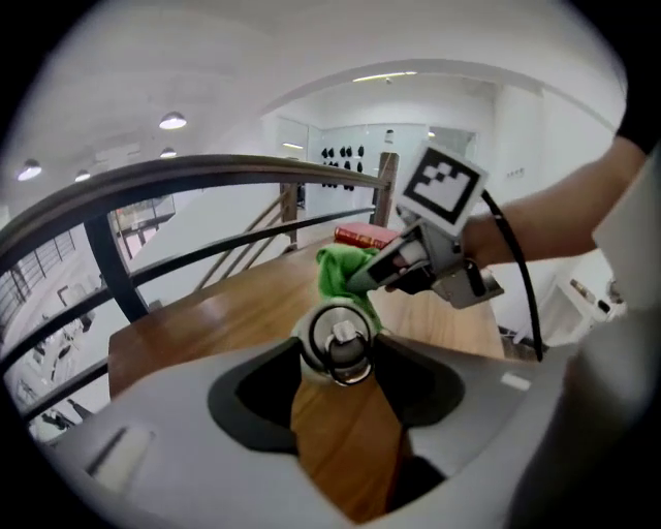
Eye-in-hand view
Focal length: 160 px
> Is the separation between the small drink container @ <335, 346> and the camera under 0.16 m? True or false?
True.
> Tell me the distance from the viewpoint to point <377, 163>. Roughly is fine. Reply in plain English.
Point <377, 163> sits 2.9 m from the camera.
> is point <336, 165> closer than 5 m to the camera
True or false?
True.
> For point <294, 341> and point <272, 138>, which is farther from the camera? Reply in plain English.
Of point <294, 341> and point <272, 138>, the more distant from the viewpoint is point <272, 138>.
